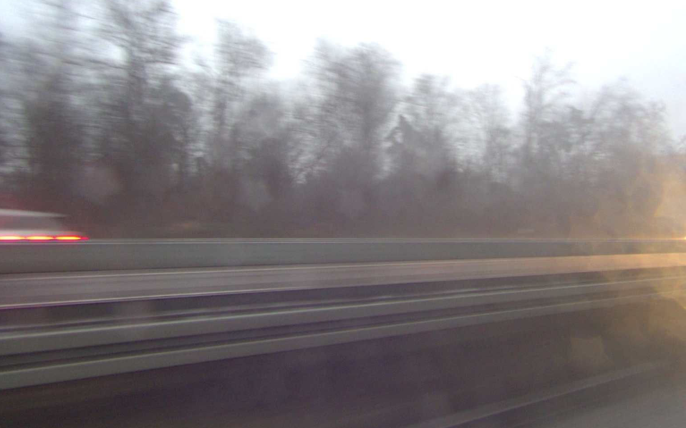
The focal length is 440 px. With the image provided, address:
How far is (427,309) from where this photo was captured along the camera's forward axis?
4220 millimetres

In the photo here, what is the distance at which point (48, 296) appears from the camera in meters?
2.96

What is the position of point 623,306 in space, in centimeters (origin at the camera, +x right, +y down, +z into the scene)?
(415, 132, 646)

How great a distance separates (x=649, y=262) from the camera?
6470mm

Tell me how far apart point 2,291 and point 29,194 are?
23.4ft

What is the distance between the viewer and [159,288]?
338 cm

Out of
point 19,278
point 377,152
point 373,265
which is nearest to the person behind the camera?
point 19,278

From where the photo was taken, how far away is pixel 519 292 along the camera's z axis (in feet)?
15.6

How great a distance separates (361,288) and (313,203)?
28531mm

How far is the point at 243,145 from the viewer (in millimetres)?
37955

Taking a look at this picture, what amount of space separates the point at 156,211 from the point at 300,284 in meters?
1.64

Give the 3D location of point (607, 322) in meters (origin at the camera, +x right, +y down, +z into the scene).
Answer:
(3.61, 1.43, 5.98)

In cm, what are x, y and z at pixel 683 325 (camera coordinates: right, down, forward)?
(427, 136, 548)

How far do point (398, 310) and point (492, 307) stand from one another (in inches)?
48.0

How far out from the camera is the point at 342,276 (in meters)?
4.20

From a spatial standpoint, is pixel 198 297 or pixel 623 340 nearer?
pixel 198 297

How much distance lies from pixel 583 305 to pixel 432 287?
2159 millimetres

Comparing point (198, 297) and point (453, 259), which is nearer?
point (198, 297)

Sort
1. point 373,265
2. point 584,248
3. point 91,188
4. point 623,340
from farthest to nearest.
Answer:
point 91,188
point 584,248
point 623,340
point 373,265

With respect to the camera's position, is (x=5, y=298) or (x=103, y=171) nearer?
(x=5, y=298)

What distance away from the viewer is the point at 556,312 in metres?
4.96

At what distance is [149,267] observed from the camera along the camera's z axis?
3192 millimetres

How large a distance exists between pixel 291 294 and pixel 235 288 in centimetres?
63
